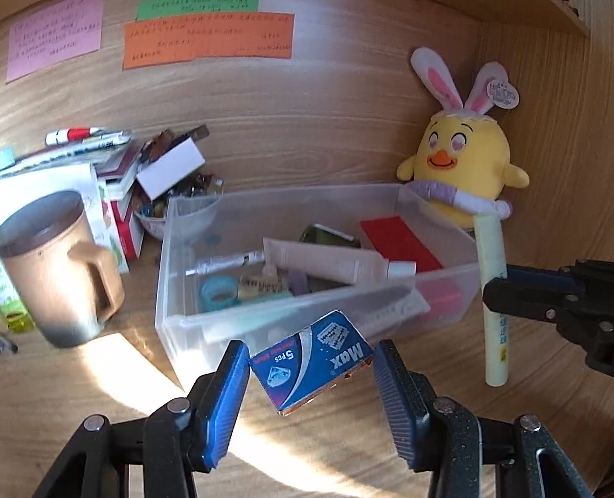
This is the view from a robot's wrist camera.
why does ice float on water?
Ice is less dense than liquid water because water expands when it freezes.
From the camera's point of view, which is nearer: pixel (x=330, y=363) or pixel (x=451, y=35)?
pixel (x=330, y=363)
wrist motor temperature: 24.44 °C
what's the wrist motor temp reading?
24.44 °C
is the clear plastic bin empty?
no, it has stuff in it
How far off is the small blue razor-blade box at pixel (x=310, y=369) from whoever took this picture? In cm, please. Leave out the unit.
11.4
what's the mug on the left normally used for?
drinking hot drinks like coffee
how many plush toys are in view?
just one
